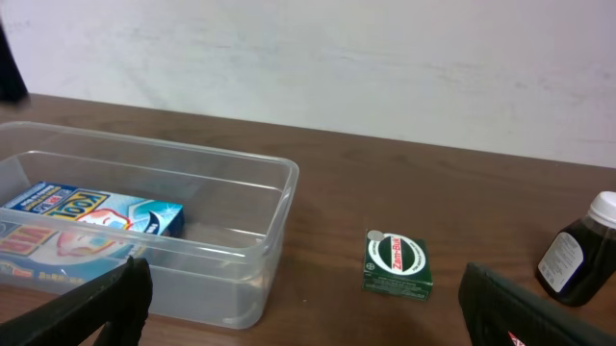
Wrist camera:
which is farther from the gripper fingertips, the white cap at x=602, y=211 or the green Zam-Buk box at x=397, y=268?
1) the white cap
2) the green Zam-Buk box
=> 1) the white cap
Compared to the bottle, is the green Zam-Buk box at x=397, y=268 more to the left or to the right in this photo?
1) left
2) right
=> 1) left
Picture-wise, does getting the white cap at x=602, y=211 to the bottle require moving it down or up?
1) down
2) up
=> 1) down
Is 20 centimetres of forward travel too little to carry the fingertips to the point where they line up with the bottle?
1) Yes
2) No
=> 2) No
